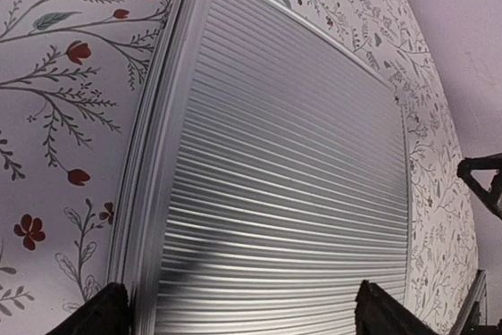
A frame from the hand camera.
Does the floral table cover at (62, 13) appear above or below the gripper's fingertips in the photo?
The floral table cover at (62, 13) appears above the gripper's fingertips in the photo.
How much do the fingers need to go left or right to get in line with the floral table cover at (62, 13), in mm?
Roughly 112 mm left.
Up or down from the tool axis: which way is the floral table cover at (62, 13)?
It's up.
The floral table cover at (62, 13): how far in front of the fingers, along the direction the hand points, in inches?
Around 4.4 in to go.
